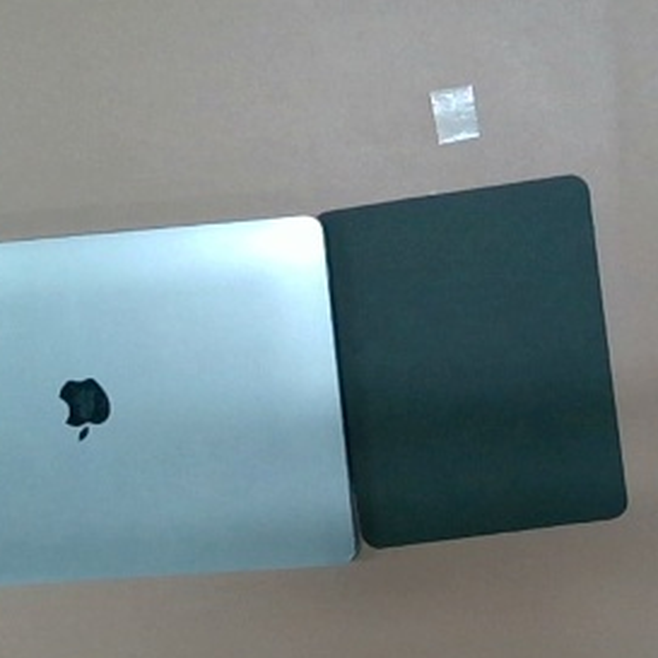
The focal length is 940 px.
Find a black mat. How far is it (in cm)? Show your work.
Pixel: (478, 362)
Edges: (452, 193), (495, 532)
Apparent size = √((495 - 452)² + (532 - 193)²) = 342 px
Actual size ≈ 20.5 cm
Distance from the camera = focal length × actual size / apparent size = 940 × 20.5 / 342 = 56.3 cm
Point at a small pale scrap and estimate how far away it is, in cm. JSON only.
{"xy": [451, 114], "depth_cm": 53.5}
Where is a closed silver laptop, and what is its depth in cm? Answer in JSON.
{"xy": [90, 398], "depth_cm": 55.1}
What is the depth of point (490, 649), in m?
0.581
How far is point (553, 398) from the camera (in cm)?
55.5
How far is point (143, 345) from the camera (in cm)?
54.6
